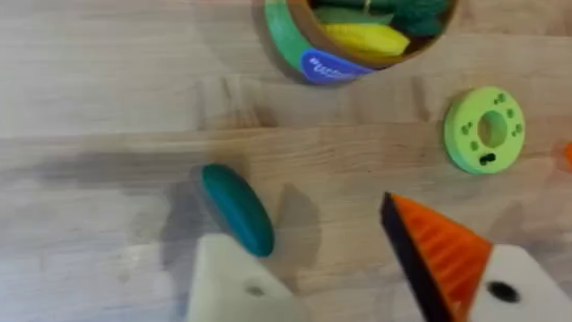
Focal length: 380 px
Along its longest axis, the vegetable measures 3.5 inches.
Width-wise, the vegetable comes in at 1.3 inches.
Measured from the camera, the vegetable is 12.2 inches away.
